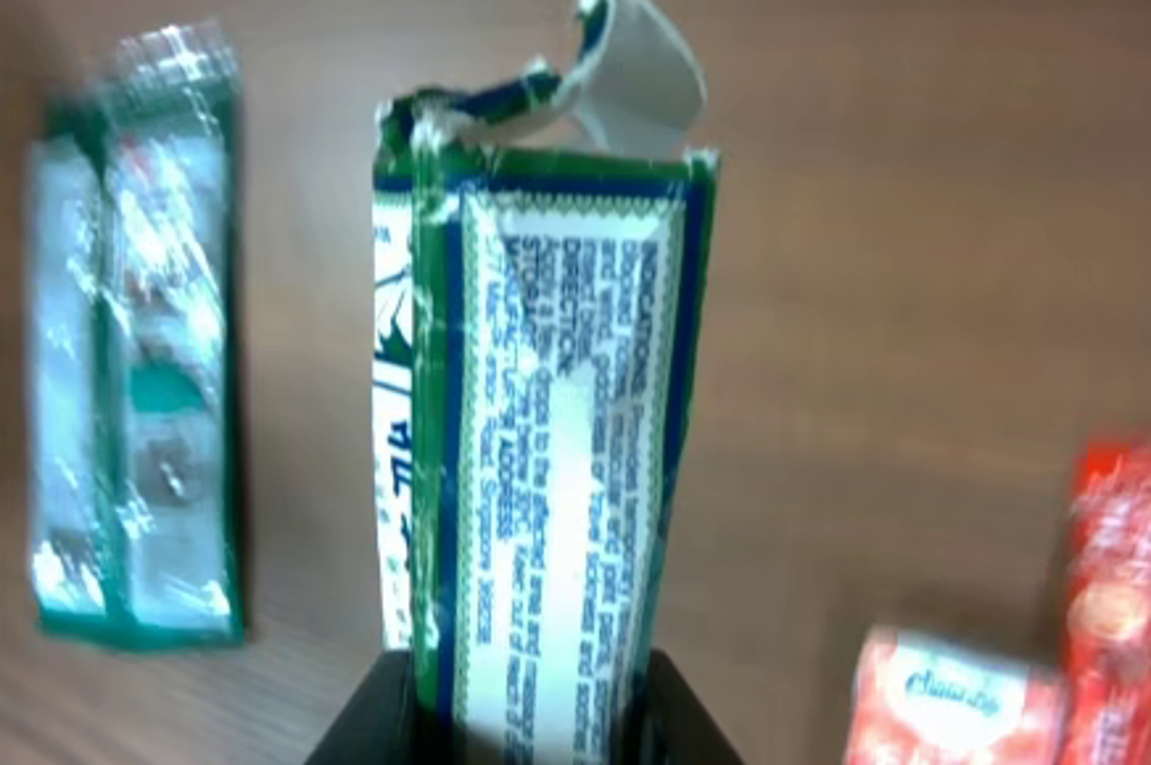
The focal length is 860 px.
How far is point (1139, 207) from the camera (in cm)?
26.1
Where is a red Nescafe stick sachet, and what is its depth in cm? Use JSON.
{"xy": [1147, 481], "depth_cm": 25.4}
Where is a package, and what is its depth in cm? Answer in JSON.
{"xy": [135, 154], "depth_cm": 42.9}
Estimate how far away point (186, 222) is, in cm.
41.2
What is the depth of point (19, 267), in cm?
48.2
